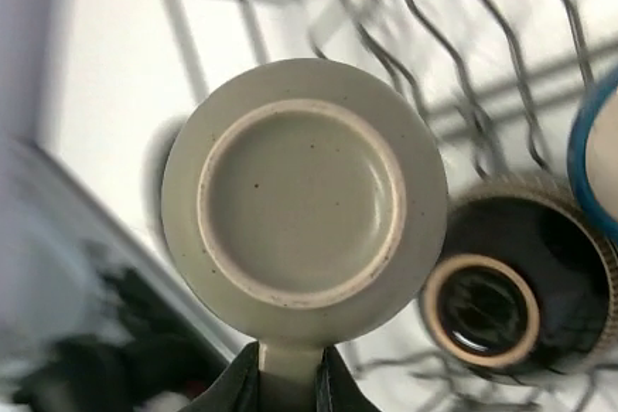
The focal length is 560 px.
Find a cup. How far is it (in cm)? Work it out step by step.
Pixel: (304, 190)
Endpoints: (234, 78), (374, 326)
Size in the image = √((374 − 234)² + (326 − 78)²) = 285 px
Actual size ≈ 5.9 cm
Distance = focal length × actual size / size in the image = 560 × 5.9 / 285 = 11.6 cm
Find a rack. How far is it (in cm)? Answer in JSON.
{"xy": [492, 41], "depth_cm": 28.1}
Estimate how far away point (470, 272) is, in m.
0.249
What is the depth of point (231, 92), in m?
0.114
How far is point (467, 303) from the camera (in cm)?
25.5
